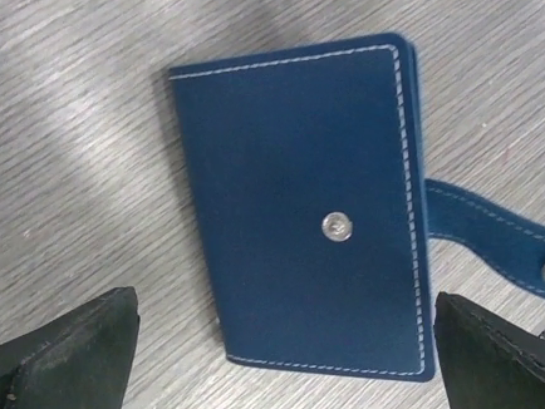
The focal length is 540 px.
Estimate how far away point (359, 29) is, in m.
0.20
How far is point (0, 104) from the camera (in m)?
0.15
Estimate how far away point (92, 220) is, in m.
0.17
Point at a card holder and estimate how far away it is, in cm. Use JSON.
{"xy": [314, 193], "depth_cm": 16.1}
